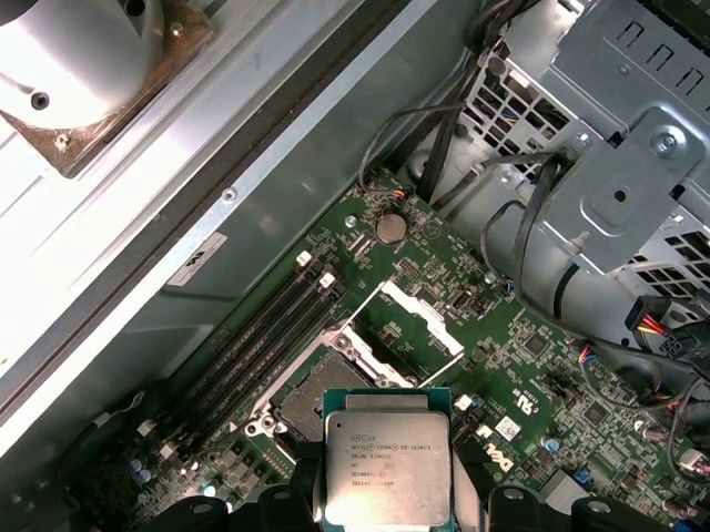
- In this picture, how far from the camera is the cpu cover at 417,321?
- approximately 293 mm
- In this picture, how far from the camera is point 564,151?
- approximately 247 mm
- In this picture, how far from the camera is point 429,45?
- approximately 221 mm
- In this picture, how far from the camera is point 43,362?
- approximately 148 mm
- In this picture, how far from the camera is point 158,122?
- approximately 330 mm
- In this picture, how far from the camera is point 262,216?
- approximately 211 mm
